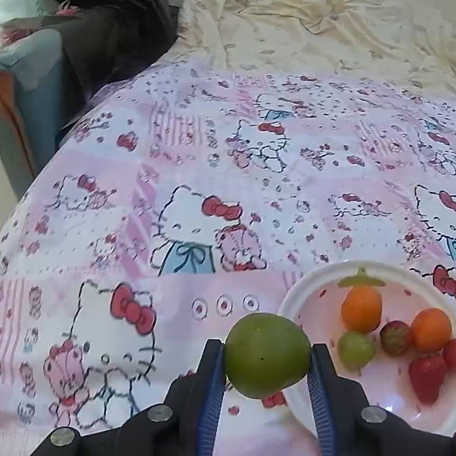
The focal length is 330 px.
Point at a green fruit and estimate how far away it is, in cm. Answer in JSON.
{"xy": [267, 351], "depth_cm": 10.4}
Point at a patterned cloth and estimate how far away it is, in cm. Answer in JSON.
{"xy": [181, 177], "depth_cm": 37.9}
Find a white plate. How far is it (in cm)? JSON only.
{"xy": [311, 303], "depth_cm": 29.7}
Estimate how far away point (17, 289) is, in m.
0.241
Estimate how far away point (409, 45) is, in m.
1.018
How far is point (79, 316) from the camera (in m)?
0.244
